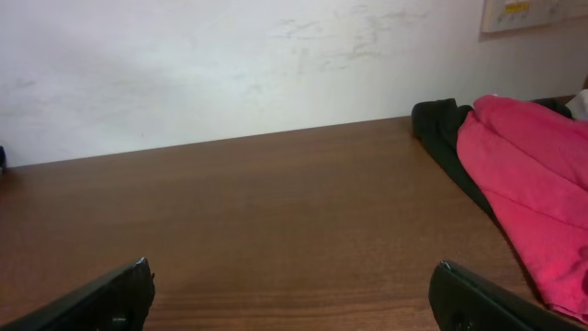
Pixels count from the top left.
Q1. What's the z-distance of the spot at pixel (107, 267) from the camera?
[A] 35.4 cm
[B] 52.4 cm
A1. [A]

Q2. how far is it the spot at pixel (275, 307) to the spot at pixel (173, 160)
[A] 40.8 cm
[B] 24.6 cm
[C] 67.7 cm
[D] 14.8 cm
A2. [A]

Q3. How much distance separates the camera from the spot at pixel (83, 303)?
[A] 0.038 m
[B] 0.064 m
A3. [B]

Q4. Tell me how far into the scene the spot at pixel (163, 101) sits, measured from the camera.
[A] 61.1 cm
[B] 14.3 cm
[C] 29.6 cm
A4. [A]

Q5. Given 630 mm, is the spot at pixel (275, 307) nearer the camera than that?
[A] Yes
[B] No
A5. [A]

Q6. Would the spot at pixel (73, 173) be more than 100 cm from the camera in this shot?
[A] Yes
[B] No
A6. [B]

